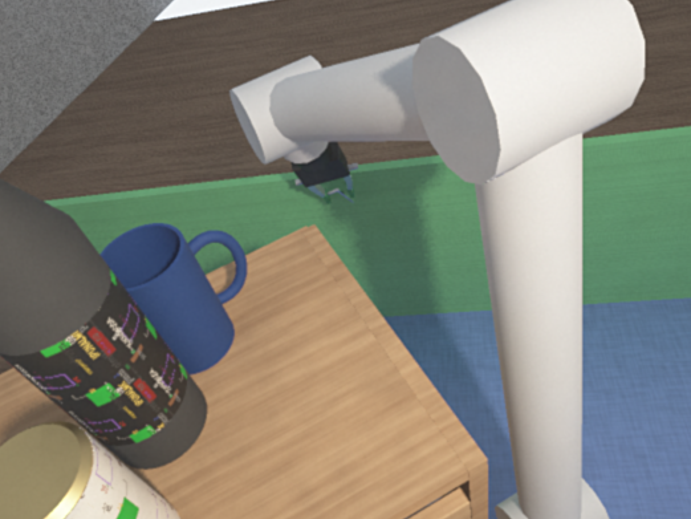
1. Of the spot at pixel <311, 148> and the can located at <74, 514>, is the latter farther from the camera?
No
2. Report the depth value at the mug located at <178, 290>.
About 396 millimeters
3. What's the camera depth reading for the spot at pixel <417, 122>?
About 435 millimeters
